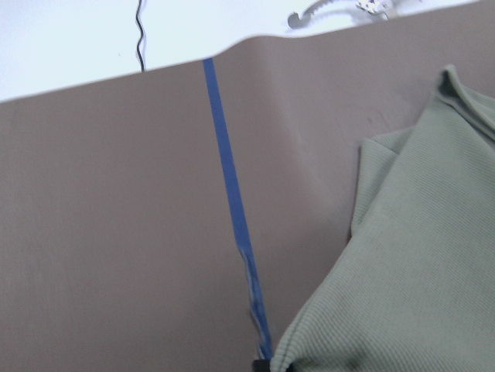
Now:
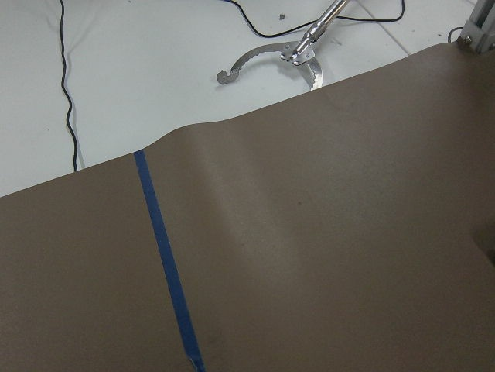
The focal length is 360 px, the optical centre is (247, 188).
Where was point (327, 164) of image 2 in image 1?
[405, 88]
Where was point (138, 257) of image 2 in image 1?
[197, 151]
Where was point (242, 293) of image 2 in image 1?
[300, 195]
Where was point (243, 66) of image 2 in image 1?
[316, 12]
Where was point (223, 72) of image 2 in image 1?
[295, 15]
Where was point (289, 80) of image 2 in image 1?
hidden
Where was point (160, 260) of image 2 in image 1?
[219, 156]
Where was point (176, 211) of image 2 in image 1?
[240, 115]
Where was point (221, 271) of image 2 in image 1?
[280, 173]
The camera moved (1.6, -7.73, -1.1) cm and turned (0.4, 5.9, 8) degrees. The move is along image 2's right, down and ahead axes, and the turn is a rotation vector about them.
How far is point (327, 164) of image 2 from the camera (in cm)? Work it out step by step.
In image 1: (405, 88)
Lens distortion: small
Corrected for the turn = (405, 88) rotated by (-0.4, -5.9, -8) degrees = (348, 77)
Shift in y = 77 − 164 = -87 px
Pixels from centre = 77 − 188 = -111 px
Depth = (focal length × move down − pixels from centre × move ahead) / shift = (360 × (-7.73) − (-111) × (-1.1)) / (-87) = (-2782.8 − 122.1) / (-87) = -2904.9 / (-87) = 33.4 cm
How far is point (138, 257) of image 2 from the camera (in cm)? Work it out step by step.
In image 1: (197, 151)
Lens distortion: small
Corrected for the turn = (197, 151) rotated by (-0.4, -5.9, -8) degrees = (154, 163)
Shift in y = 163 − 257 = -94 px
Pixels from centre = 163 − 188 = -25 px
Depth = (focal length × move down − pixels from centre × move ahead) / shift = (360 × (-7.73) − (-25) × (-1.1)) / (-94) = (-2782.8 − 27.5) / (-94) = -2810.3 / (-94) = 29.9 cm
